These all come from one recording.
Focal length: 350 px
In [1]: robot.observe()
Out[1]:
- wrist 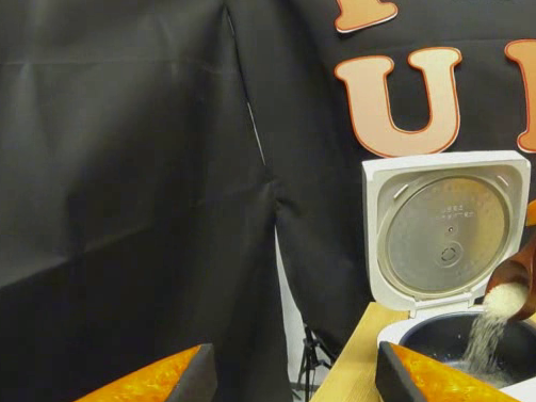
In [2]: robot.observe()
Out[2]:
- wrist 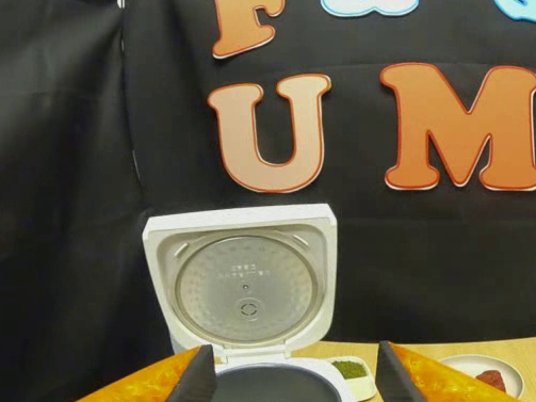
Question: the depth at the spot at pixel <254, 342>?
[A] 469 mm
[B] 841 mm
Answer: A

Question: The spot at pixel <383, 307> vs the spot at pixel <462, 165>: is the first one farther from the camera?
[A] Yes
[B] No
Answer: A

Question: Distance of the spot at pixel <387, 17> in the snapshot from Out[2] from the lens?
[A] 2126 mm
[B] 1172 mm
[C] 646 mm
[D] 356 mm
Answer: C

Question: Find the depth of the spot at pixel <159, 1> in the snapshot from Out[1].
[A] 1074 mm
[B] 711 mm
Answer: B

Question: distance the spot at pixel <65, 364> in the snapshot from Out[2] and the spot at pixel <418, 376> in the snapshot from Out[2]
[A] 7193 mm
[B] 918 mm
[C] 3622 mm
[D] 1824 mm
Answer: B

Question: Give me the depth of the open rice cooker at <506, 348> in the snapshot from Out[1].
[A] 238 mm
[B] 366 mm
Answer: B

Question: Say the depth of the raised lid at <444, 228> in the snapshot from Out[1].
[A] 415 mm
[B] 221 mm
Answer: A

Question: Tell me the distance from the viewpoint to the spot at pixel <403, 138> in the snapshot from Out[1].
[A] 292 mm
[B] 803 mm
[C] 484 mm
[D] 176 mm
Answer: B

